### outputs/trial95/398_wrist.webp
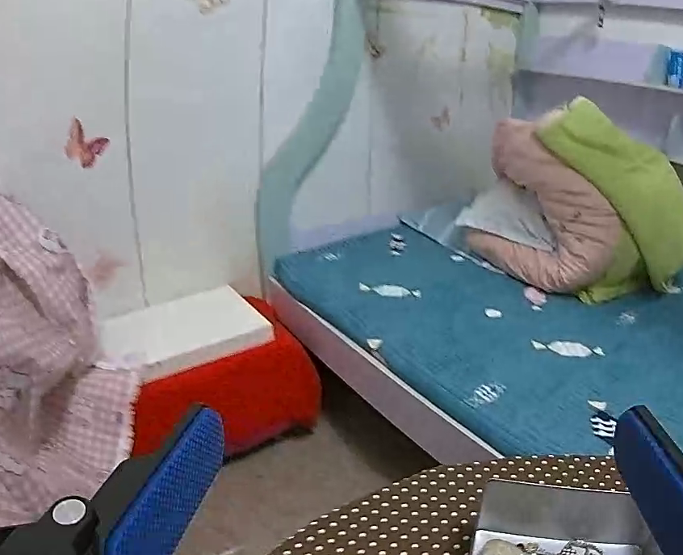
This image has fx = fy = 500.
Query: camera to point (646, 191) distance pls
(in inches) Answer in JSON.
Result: {"estimate_in": 46.8}
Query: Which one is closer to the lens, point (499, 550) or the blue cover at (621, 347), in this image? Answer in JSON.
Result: {"estimate": "point (499, 550)"}
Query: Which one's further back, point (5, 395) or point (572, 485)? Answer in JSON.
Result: {"estimate": "point (5, 395)"}
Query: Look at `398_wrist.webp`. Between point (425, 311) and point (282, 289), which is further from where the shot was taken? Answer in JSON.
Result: {"estimate": "point (282, 289)"}
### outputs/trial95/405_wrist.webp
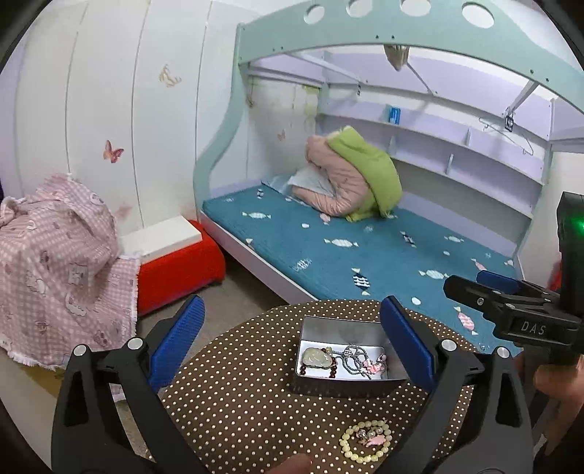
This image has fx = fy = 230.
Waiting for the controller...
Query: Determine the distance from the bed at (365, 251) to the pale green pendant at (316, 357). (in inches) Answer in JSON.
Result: {"estimate_in": 33.7}
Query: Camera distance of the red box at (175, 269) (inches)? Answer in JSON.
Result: {"estimate_in": 41.4}
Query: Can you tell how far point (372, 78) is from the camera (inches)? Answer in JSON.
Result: {"estimate_in": 54.2}
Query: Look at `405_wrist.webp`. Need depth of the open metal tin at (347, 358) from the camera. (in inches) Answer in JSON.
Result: {"estimate_in": 11.7}
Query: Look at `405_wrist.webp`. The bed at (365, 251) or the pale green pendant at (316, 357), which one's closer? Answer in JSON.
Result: {"estimate": "pale green pendant"}
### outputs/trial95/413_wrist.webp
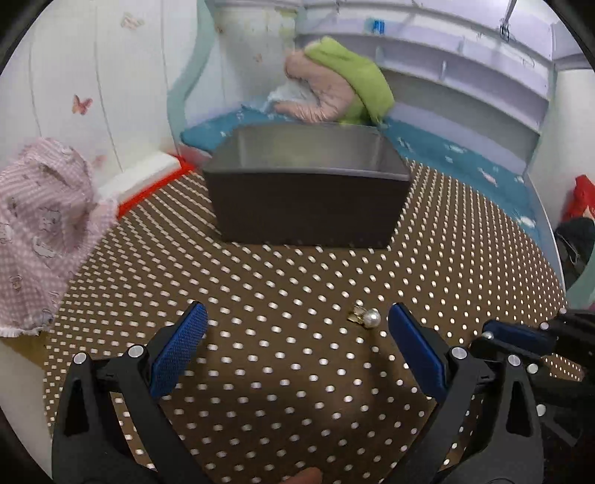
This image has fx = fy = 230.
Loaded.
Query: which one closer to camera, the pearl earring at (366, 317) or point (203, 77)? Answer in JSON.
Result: {"estimate": "pearl earring at (366, 317)"}
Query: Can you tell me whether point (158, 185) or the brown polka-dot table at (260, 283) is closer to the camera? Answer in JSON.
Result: {"estimate": "brown polka-dot table at (260, 283)"}
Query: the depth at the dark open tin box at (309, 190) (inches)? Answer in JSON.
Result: {"estimate_in": 5.6}
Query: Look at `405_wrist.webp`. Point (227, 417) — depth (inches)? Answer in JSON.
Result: {"estimate_in": 8.0}
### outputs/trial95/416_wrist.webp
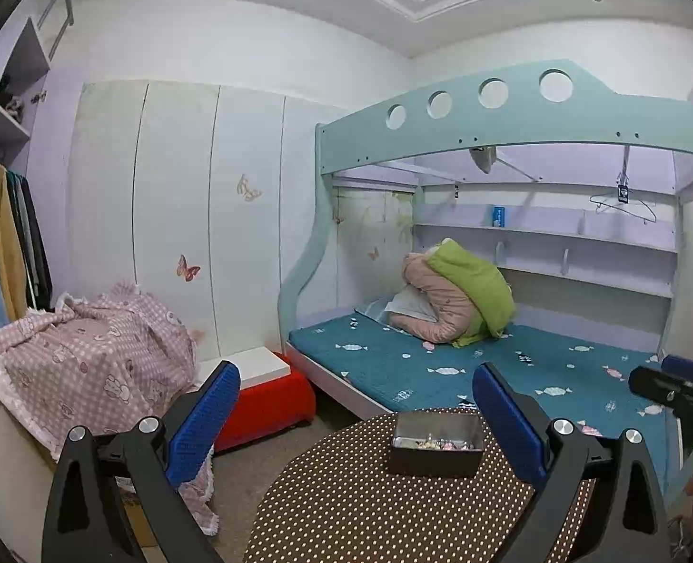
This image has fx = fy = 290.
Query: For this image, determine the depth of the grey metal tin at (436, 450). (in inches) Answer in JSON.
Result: {"estimate_in": 14.1}
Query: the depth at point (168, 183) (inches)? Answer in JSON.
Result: {"estimate_in": 45.5}
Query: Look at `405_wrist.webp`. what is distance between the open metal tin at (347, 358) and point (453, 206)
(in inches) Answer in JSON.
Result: {"estimate_in": 60.1}
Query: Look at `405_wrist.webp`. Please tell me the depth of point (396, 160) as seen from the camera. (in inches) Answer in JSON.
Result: {"estimate_in": 59.6}
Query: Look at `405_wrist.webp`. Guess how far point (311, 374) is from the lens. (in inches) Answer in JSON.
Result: {"estimate_in": 10.7}
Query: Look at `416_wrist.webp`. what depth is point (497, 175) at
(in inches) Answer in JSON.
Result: {"estimate_in": 65.2}
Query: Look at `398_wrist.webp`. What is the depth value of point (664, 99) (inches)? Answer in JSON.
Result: {"estimate_in": 53.6}
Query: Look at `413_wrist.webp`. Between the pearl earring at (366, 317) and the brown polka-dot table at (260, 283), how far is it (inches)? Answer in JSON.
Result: {"estimate_in": 3.0}
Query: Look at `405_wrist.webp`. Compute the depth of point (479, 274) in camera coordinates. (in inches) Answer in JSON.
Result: {"estimate_in": 7.6}
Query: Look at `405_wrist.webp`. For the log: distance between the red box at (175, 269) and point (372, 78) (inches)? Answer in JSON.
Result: {"estimate_in": 75.6}
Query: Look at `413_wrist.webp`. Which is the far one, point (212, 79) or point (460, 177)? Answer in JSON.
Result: {"estimate": "point (212, 79)"}
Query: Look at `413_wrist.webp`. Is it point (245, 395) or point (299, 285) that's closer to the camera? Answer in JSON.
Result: {"estimate": "point (245, 395)"}
